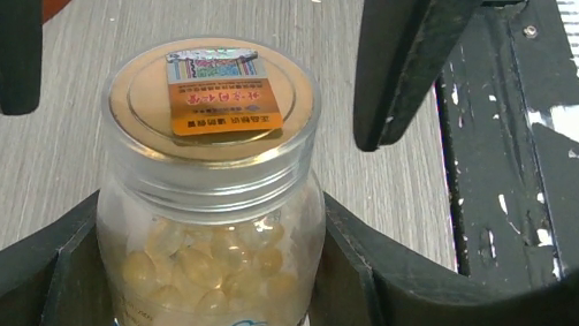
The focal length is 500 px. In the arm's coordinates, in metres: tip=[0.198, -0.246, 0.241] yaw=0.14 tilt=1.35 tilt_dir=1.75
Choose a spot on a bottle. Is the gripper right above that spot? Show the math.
Bottle: at (210, 207)
Where the gripper would land: (207, 196)
Offset right in the image ≈ 0.011 m
Offset up in the image ≈ -0.025 m
Image right, in the arm's axes = (cos(yaw), sin(yaw)) = (cos(0.14), sin(0.14)) = (0.990, 0.140)
Image up, in the arm's axes = (-sin(yaw), cos(yaw)) = (-0.140, 0.990)
Move = offset right * image right + offset up * image up = 0.011 * (0.990, 0.140) + (-0.025) * (-0.140, 0.990) = (0.014, -0.023) m
New position = tip + move = (0.198, -0.246) + (0.014, -0.023) = (0.212, -0.269) m
Length of the move = sqrt(0.014^2 + (-0.023)^2) = 0.027 m
Lined up (within 0.02 m)? 0.027 >= 0.02, so no
